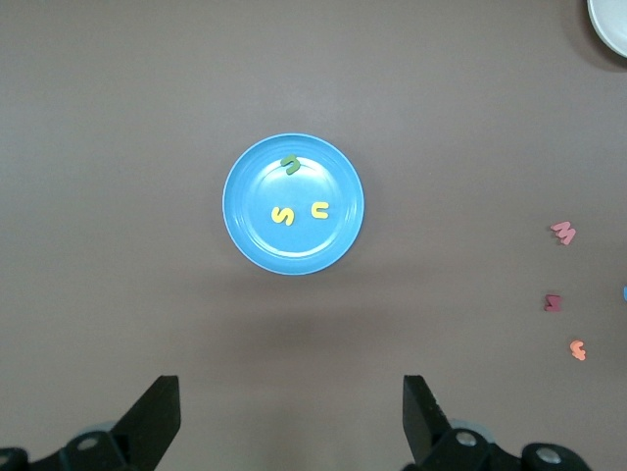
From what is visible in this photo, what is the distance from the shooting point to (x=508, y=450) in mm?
608

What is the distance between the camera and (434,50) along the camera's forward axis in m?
0.527

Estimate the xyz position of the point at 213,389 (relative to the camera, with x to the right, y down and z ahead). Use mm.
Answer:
(-162, 233, 592)

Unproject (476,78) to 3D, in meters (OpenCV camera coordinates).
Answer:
(0.226, -0.227, 0.532)

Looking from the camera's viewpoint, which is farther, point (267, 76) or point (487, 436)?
point (487, 436)

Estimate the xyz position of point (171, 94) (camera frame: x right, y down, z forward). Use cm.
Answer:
(-20.4, -20.5, 53.2)

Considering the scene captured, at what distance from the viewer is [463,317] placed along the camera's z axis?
0.579 meters

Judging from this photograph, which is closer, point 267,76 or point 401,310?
point 267,76

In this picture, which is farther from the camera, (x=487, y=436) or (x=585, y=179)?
(x=487, y=436)

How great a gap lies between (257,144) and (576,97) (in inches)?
18.03

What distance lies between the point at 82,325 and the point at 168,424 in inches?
21.13

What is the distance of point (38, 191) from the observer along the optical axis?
0.549 metres

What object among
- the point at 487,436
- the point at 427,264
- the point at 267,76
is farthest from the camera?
the point at 487,436

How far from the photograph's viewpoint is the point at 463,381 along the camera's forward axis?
0.593 meters

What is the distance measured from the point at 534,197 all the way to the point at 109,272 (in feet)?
2.105

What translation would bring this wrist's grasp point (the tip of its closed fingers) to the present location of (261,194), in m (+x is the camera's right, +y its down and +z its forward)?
(-0.069, -0.127, 0.382)

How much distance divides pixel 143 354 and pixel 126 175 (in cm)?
27.4

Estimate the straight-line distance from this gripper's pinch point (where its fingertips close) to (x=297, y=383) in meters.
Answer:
0.457

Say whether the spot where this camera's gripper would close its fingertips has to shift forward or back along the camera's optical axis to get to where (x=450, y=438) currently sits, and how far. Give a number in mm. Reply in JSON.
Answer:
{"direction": "back", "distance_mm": 59}

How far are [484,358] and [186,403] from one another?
1.550 ft

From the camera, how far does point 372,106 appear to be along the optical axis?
1.760 ft

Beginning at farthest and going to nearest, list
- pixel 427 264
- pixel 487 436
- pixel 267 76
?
pixel 487 436
pixel 427 264
pixel 267 76

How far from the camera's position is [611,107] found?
1.765ft

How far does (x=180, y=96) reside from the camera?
0.533 m

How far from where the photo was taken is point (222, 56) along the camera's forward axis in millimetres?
526

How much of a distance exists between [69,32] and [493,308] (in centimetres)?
72.9

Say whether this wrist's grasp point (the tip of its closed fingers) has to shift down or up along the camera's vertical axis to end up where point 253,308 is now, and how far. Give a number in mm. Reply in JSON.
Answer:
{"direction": "down", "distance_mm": 42}
